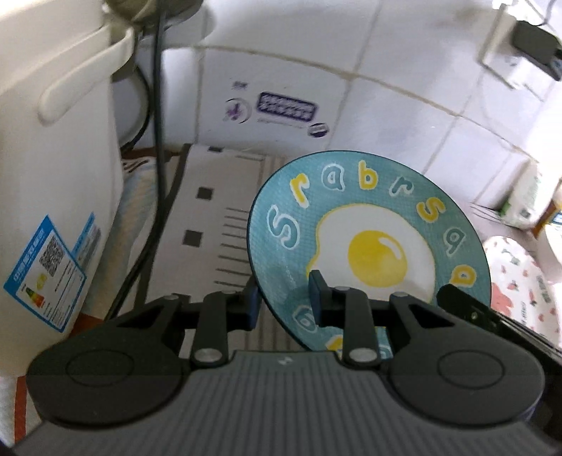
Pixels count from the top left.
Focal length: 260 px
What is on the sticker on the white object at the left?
A QR code with a blue border
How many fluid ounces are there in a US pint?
There are 16 US fluid ounces in a US pint.
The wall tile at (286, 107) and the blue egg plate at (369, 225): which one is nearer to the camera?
The blue egg plate
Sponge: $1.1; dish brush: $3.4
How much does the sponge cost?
$1.1
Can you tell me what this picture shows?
A black gripper reaches toward a blue plate decorated with a fried egg and letters, on a surface beside a white tiled wall and a white appliance-like object.
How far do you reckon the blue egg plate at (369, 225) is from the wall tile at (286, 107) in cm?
Approx. 15.8 centimeters
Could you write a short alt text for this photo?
A robot gripper at a blue plate with a fried egg design, near a tiled wall.
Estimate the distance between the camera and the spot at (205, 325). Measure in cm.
Approx. 7.6 centimeters
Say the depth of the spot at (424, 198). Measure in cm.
Approx. 21.2 centimeters
